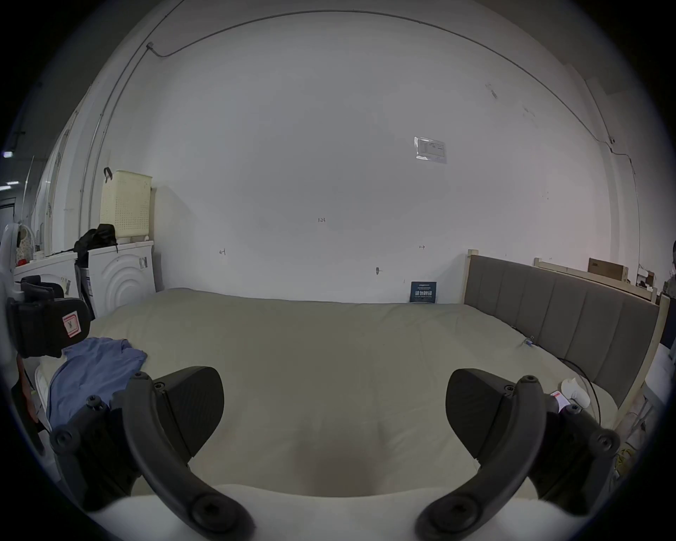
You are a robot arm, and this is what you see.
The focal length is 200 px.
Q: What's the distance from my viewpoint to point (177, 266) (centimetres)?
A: 114.8 cm
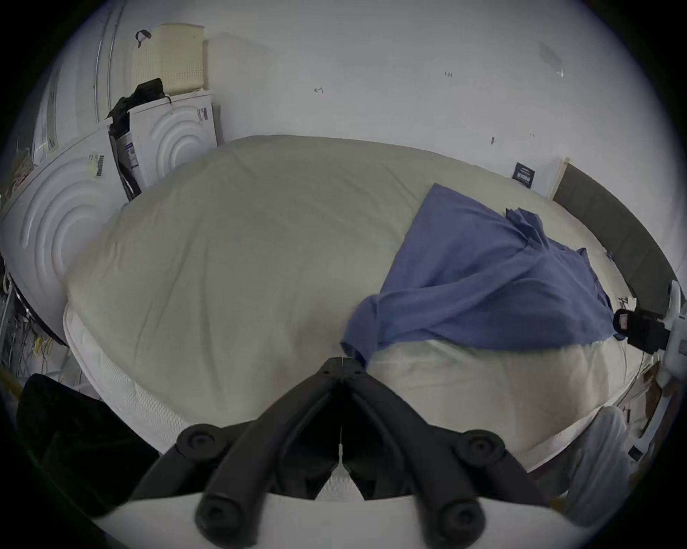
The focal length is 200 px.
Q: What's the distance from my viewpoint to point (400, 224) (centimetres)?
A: 29.4 cm
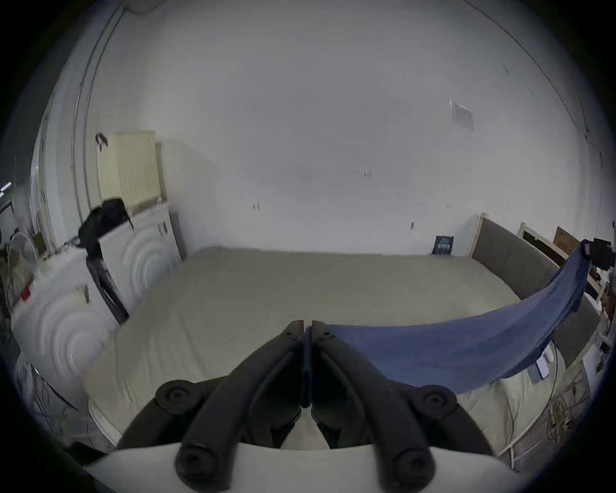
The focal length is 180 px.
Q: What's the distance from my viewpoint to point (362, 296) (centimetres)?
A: 72.9 cm
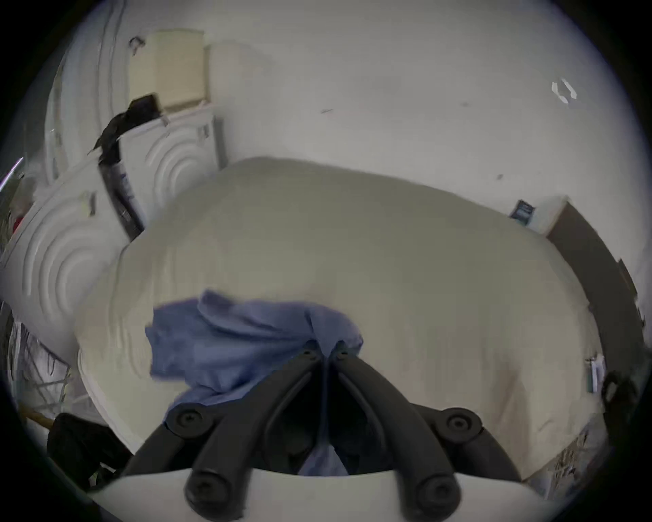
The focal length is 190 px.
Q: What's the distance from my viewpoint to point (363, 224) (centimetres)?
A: 51.9 cm
